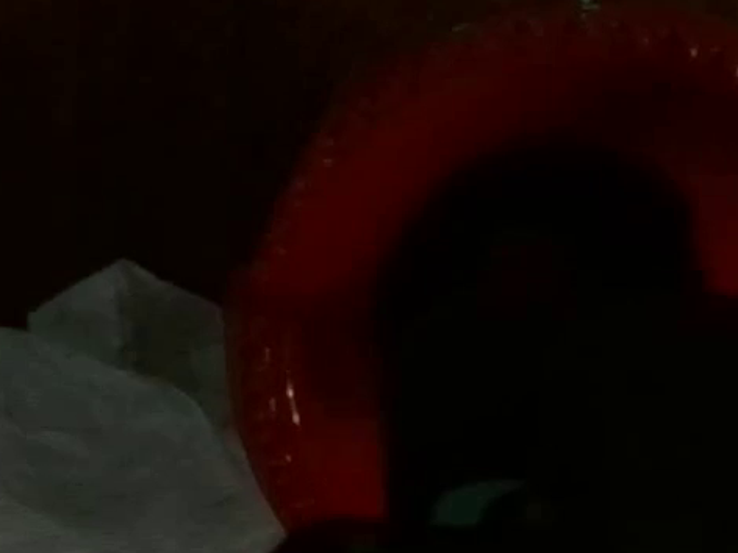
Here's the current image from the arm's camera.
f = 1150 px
### Tell me how far it is between point (185, 35) and the crumpled white bag at (32, 503). Measure in cm. Round it.
12 cm.

### Could you estimate how far point (200, 80) is from the camera (cm)? Round it.
29 cm.

### Need depth of point (185, 35) from the camera. Measure in cm. Round it.
29 cm.

### Estimate, in the real 3D scene, the distance from point (200, 80) to point (82, 313). Measure in cm. Round it.
6 cm.

### distance camera point (82, 313)
Measure in cm. Round it.
29 cm.

### Under 12 cm from the camera, the crumpled white bag at (32, 503)?
Nope.

### Please tell me the depth of point (75, 155) as seen from the camera. Measure in cm. Round it.
29 cm.

